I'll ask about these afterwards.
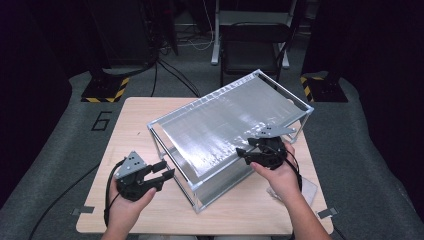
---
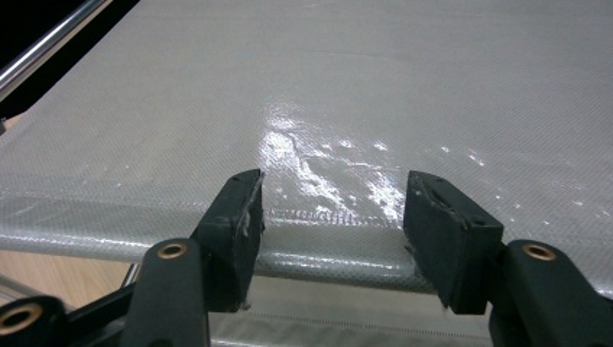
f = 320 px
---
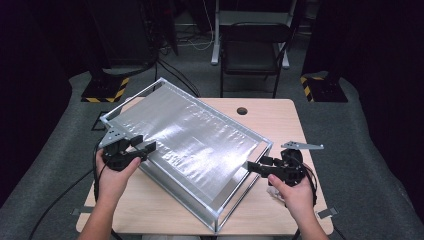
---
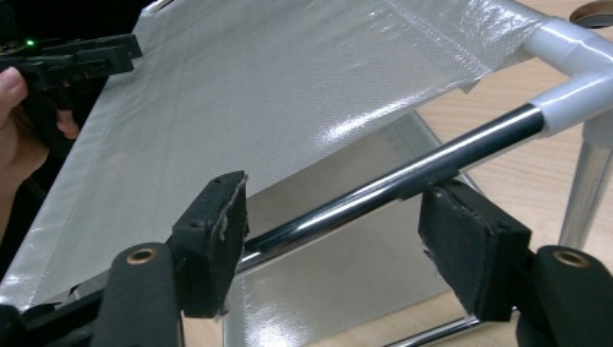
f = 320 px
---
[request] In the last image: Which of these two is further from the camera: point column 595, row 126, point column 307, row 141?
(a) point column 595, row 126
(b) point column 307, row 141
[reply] (b) point column 307, row 141
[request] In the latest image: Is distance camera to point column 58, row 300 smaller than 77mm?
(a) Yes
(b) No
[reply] (b) No
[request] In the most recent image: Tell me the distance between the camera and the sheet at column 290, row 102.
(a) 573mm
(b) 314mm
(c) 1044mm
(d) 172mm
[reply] (d) 172mm
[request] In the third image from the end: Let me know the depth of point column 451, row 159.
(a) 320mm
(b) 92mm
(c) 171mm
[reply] (c) 171mm
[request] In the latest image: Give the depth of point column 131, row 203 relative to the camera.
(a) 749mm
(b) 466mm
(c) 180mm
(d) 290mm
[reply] (c) 180mm
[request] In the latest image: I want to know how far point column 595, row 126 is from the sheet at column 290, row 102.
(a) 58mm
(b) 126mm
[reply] (b) 126mm
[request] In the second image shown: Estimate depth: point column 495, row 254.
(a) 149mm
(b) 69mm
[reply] (b) 69mm
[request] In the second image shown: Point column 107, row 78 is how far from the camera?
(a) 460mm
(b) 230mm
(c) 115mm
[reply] (b) 230mm
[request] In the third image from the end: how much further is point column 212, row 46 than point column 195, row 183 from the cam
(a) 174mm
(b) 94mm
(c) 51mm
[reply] (b) 94mm
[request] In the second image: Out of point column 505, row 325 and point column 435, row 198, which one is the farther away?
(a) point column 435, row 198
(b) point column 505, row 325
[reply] (a) point column 435, row 198
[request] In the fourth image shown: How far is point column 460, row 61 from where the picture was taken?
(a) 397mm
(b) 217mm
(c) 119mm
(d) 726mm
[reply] (c) 119mm
